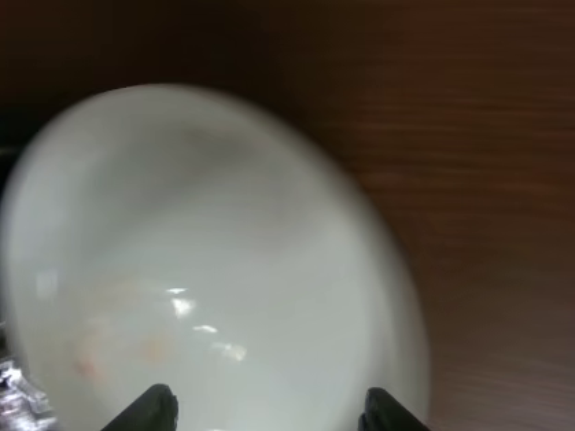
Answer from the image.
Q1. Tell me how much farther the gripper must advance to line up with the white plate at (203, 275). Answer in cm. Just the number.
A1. 9.9

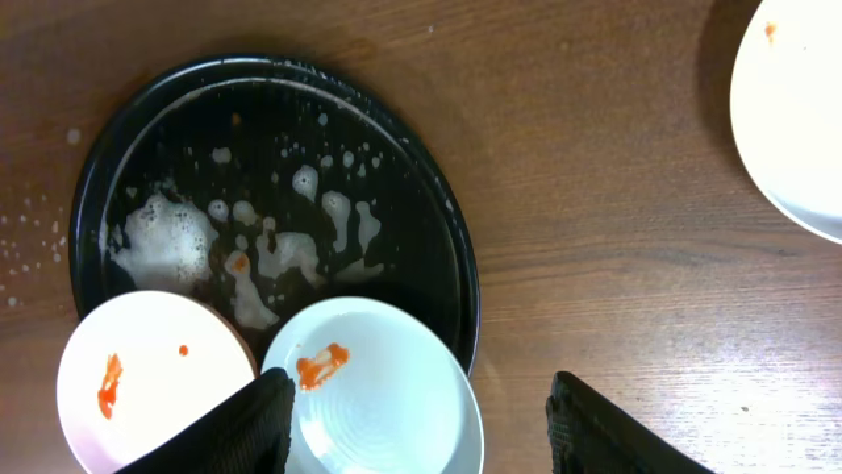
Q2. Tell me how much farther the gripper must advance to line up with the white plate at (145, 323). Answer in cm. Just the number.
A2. 23.3

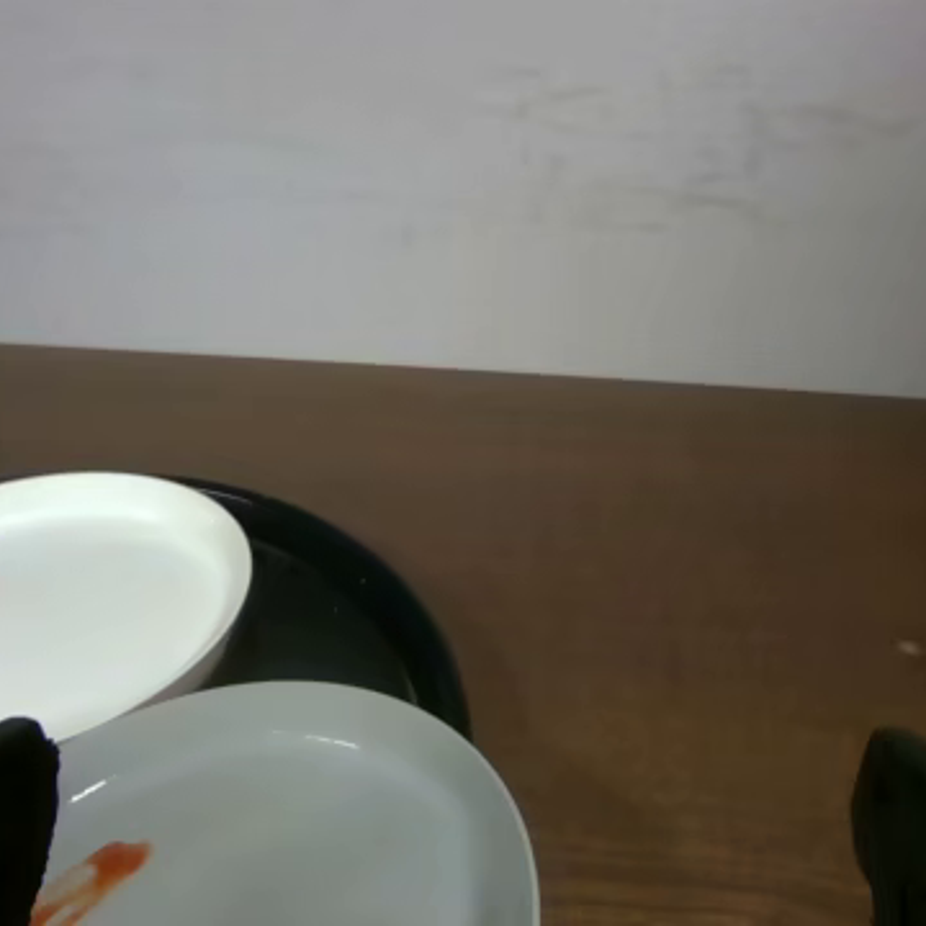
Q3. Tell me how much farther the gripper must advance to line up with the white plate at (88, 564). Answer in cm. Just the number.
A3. 27.0

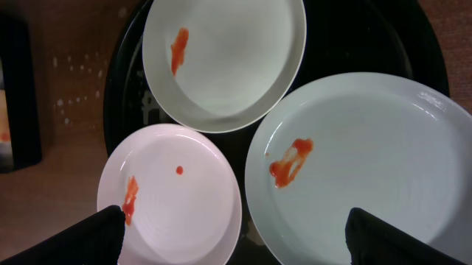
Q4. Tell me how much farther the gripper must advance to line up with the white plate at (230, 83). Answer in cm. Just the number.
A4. 19.1

